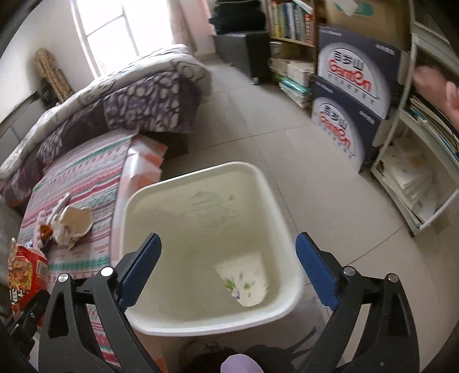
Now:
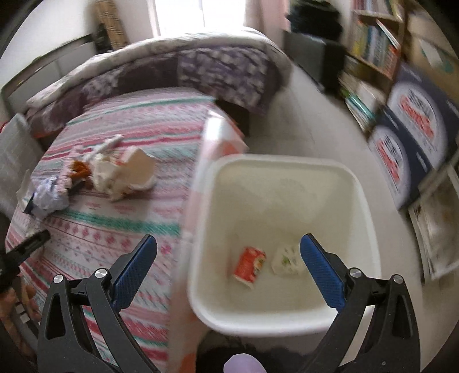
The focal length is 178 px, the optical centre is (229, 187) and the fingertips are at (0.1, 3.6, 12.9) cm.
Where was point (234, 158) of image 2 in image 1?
[141, 190]
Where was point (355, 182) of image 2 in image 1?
[256, 173]
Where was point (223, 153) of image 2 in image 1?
[137, 188]
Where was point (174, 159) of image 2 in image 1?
[102, 205]
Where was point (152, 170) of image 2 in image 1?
[88, 218]
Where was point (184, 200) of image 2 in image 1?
[109, 237]
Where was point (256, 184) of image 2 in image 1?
[172, 204]
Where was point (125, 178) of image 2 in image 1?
[70, 231]
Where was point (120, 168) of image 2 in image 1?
[63, 225]
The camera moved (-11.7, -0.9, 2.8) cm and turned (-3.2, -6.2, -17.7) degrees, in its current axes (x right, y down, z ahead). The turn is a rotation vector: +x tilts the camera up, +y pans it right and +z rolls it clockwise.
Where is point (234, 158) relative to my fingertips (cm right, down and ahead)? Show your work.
In image 1: (141, 190)
Lens distortion: too large to triangulate
Depth ≈ 25.4 cm
Right of the camera ≈ 0.7 cm
Down from the camera ≈ -4.3 cm
From the fingertips = (right, down, depth) - fingertips = (0.7, -4.3, 25.4) - (0.1, 3.6, 12.9) = (0.6, -7.9, 12.5) cm
Between the fingers? no
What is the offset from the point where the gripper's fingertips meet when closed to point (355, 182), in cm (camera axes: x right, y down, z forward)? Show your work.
In image 1: (256, 173)
Lens distortion: too large to triangulate
Depth ≈ 21.9 cm
Right of the camera ≈ 19.1 cm
Down from the camera ≈ -0.8 cm
From the fingertips = (right, down, depth) - fingertips = (19.1, -0.8, 21.9) - (0.1, 3.6, 12.9) = (19.0, -4.4, 9.0) cm
Between the fingers? no
